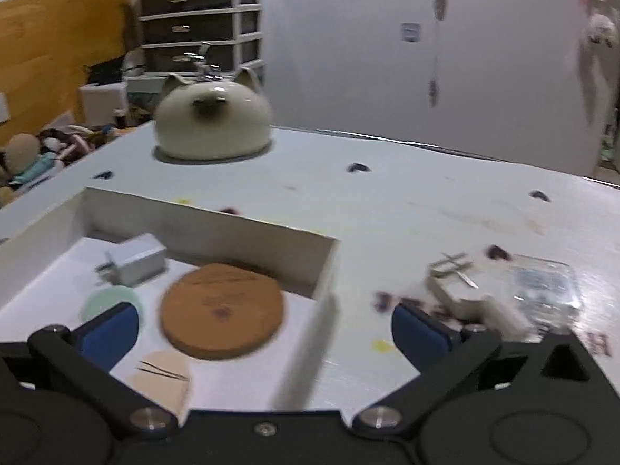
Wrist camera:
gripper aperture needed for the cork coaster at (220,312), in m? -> 0.093 metres.
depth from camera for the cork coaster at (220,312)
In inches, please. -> 11.2 inches.
